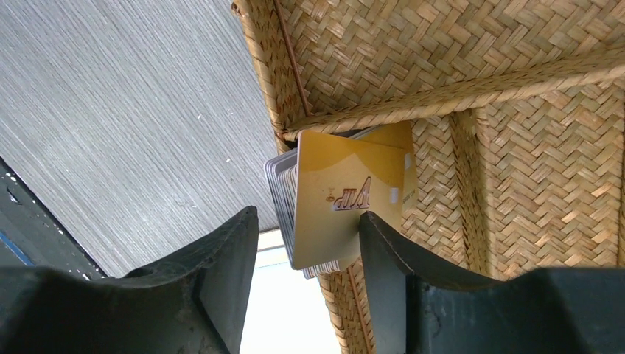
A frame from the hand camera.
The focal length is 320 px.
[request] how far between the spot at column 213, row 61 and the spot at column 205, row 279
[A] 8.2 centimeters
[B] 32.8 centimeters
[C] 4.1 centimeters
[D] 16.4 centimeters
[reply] D
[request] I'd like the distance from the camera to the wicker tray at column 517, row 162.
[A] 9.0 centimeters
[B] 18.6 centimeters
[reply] B
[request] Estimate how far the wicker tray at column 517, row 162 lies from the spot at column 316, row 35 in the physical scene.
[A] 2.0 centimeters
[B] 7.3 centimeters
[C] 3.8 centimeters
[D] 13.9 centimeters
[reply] D
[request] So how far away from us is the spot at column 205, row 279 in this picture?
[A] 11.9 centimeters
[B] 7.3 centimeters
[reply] B
